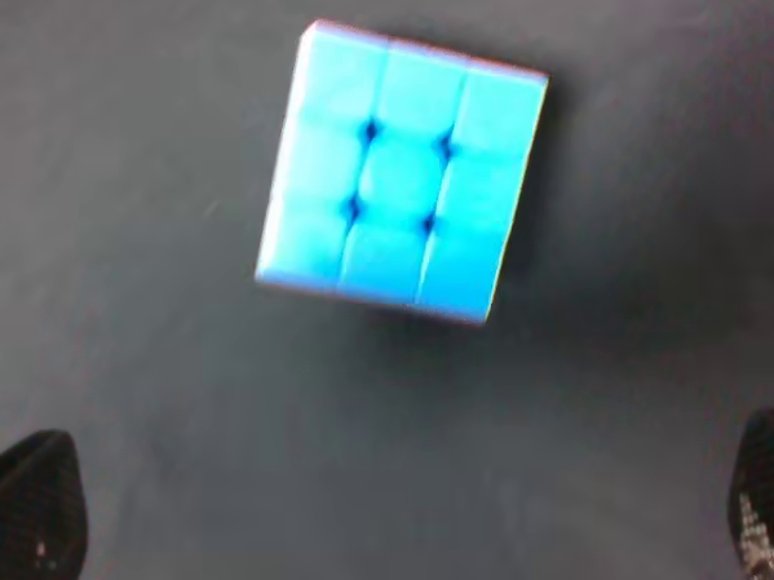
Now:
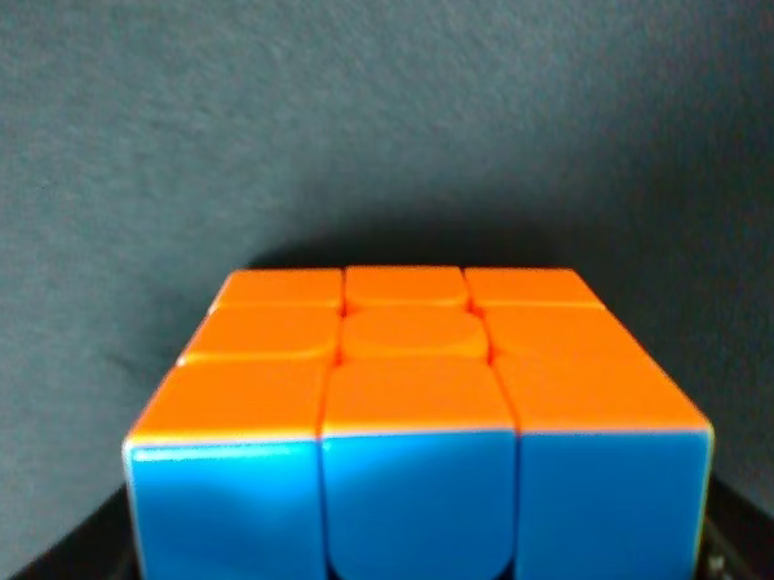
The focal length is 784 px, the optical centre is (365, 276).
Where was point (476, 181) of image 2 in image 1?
[531, 23]
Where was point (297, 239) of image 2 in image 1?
[423, 27]
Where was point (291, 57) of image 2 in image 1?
out of view
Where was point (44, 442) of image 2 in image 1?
[238, 100]
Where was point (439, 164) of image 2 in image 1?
[515, 8]
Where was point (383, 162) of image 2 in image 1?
out of view
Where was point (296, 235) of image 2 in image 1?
[423, 24]
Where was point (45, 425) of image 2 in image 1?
[242, 90]
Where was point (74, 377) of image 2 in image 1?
[269, 67]
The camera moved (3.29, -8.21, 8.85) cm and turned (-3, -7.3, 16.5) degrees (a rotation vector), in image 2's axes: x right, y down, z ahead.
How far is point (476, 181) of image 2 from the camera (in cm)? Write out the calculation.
Match in image 1: (531, 23)
Lens distortion: small
Without the rotation = (531, 23) rotated by (3, 7.3, -16.5) degrees = (552, -85)
Shift in y = -85 − 181 = -266 px
Pixels from centre = -85 − 276 = -361 px
Depth = (focal length × move down − pixels from centre × move ahead) ÷ shift = (784 × (-8.21) − (-361) × 8.85) ÷ (-266) = (-6436.64 − (-3194.85)) ÷ (-266) = -3241.79 ÷ (-266) = 12.2 cm
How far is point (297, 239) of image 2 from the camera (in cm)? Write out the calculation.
Match in image 1: (423, 27)
Lens distortion: small
Without the rotation = (423, 27) rotated by (3, 7.3, -16.5) degrees = (444, -43)
Shift in y = -43 − 239 = -282 px
Pixels from centre = -43 − 276 = -319 px
Depth = (focal length × move down − pixels from centre × move ahead) ÷ shift = (784 × (-8.21) − (-319) × 8.85) ÷ (-282) = (-6436.64 − (-2823.15)) ÷ (-282) = -3613.49 ÷ (-282) = 12.8 cm
